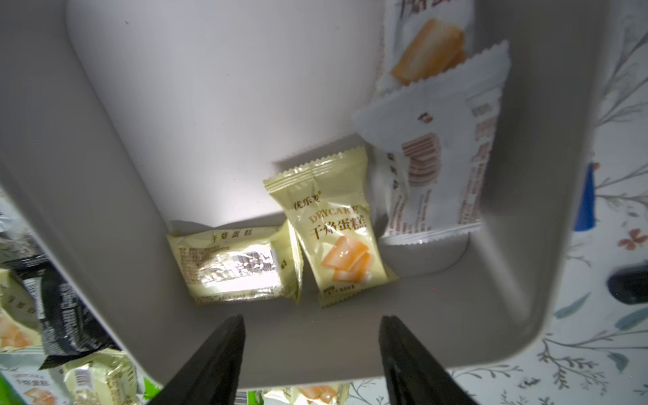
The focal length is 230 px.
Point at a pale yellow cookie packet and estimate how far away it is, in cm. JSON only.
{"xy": [318, 191], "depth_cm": 11.6}
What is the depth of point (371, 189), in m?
0.129
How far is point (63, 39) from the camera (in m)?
0.108
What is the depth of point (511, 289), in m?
0.103
